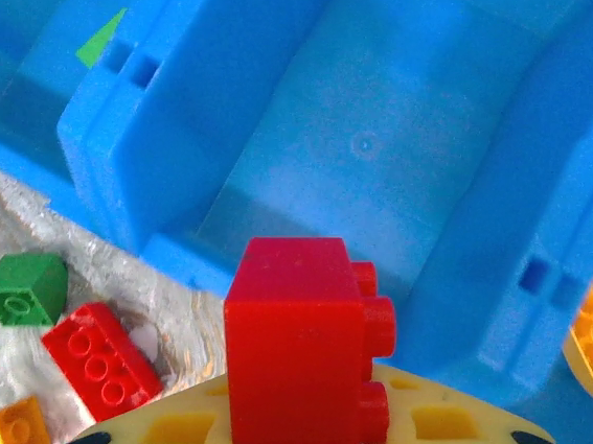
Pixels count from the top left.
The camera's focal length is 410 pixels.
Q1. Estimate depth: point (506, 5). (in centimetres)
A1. 23.4 cm

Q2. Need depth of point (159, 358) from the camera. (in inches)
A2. 9.4 in

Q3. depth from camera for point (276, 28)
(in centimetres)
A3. 20.7 cm

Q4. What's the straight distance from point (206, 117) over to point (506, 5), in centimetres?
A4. 18.6 cm

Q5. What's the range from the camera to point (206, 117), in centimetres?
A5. 18.4 cm

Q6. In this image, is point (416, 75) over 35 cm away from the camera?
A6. No

